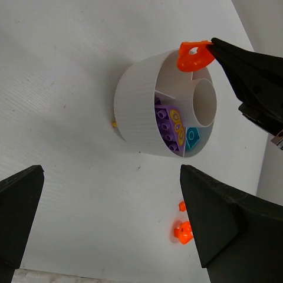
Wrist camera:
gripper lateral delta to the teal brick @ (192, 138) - right 12 cm
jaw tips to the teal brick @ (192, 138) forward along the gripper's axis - 14 cm
